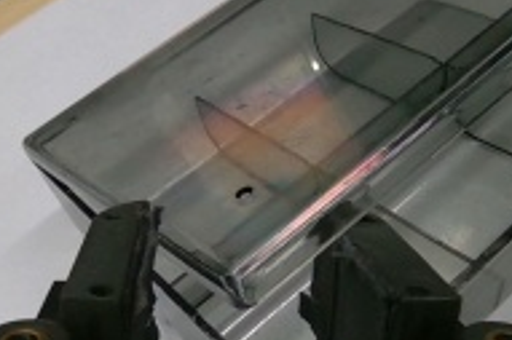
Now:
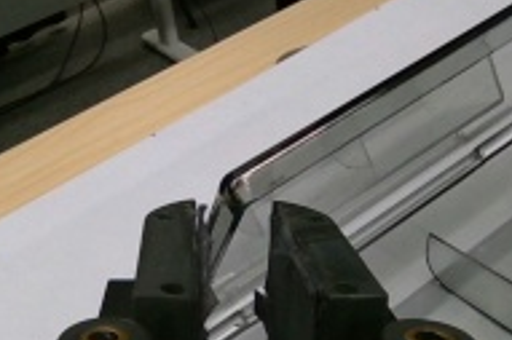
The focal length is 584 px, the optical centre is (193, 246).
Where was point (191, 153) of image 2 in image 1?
[100, 3]
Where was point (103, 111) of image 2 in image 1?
out of view
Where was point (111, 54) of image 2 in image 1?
out of view
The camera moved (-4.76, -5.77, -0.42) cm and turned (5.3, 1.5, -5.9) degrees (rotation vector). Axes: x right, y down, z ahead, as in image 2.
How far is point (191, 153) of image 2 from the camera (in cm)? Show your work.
Match in image 1: (100, 3)
Lens distortion: small
Corrected for the turn = (100, 3) rotated by (-5.3, -1.5, 5.9) degrees = (110, 55)
Parallax in y = 55 - 153 = -98 px
Pixels from centre = 55 - 246 = -191 px
Depth = (focal length * move down - pixels from centre * move ahead) / parallax = (584 * (-5.77) - (-191) * (-0.42)) / (-98) = (-3369.68 - 80.22) / (-98) = -3449.9 / (-98) = 35.2 cm
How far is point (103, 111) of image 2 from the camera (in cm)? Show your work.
Match in image 1: out of view, so can't triangulate
Depth by eye ~ 43.9 cm
